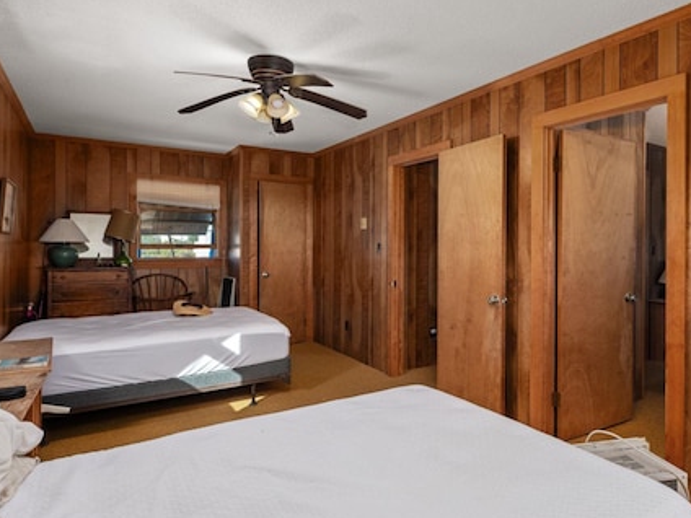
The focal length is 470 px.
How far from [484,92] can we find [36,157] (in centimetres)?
488

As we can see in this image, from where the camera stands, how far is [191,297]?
20.4ft

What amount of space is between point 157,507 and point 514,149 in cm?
276

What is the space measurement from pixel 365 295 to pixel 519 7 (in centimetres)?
334

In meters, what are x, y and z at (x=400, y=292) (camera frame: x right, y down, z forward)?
(0.54, 0.31, 4.41)

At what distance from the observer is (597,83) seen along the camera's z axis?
243cm

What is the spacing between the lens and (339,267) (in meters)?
5.52

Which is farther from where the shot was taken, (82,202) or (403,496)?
(82,202)

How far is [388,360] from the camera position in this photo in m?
4.50

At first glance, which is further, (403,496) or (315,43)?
(315,43)

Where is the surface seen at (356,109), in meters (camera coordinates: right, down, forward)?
(0.08, -0.96, 2.96)

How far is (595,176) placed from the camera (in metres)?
2.91

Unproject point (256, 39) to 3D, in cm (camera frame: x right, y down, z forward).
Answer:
(-48, -121, 261)

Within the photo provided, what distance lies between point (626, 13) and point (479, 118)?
1335 mm

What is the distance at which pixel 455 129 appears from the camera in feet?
11.8

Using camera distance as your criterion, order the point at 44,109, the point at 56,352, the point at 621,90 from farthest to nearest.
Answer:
1. the point at 44,109
2. the point at 56,352
3. the point at 621,90

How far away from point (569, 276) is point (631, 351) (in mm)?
882

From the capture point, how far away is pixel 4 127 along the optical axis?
375 centimetres

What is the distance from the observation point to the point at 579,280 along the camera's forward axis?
2.90 metres

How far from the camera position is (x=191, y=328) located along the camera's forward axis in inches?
151

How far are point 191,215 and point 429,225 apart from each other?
10.3ft

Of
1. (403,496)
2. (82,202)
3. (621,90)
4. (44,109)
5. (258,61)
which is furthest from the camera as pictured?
(82,202)

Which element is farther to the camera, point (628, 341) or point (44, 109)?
point (44, 109)
